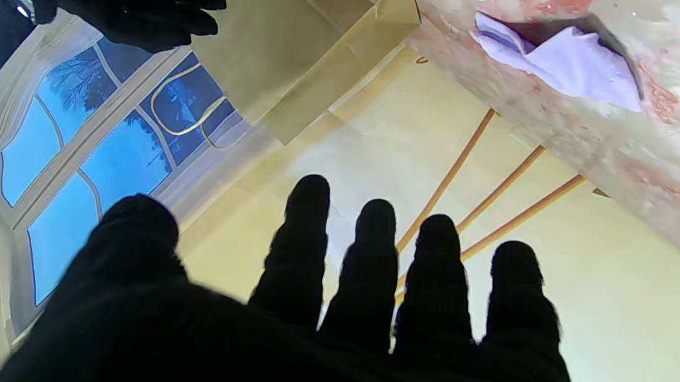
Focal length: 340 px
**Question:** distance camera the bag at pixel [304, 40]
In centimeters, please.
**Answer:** I'd say 41.5 centimeters.

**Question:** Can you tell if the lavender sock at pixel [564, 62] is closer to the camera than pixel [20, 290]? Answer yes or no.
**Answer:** yes

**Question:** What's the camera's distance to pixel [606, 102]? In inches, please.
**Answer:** Close to 10.6 inches.

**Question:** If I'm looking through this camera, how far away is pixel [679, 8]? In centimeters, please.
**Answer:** Pixel [679, 8] sits about 17.6 centimeters away.

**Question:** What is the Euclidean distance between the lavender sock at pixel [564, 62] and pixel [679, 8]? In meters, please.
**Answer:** Estimated: 0.083 meters.

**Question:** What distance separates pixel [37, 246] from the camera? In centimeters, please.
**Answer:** Estimated at 67.6 centimeters.

